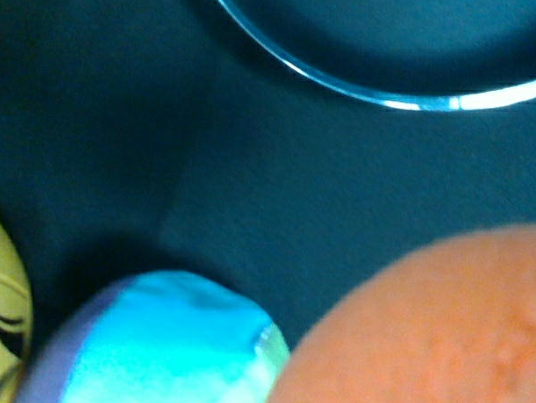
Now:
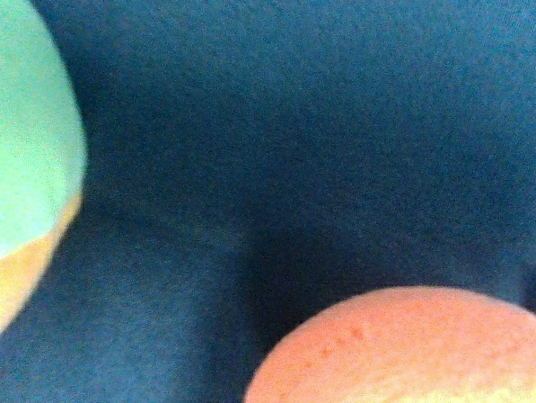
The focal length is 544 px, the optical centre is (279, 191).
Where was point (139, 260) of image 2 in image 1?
out of view
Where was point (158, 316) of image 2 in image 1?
out of view
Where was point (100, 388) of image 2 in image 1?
out of view
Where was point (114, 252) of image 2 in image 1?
out of view
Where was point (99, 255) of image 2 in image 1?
out of view
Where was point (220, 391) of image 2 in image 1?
out of view
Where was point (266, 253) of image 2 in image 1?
out of view
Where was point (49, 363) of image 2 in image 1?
out of view
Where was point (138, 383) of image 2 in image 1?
out of view
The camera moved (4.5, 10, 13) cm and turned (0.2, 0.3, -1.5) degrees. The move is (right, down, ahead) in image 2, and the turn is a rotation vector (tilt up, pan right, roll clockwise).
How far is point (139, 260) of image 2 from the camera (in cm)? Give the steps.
Match in image 1: out of view, so can't triangulate
Depth by eye ≈ 13.6 cm
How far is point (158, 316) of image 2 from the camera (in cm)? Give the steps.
Match in image 1: out of view, so can't triangulate
Depth by eye ≈ 13.6 cm
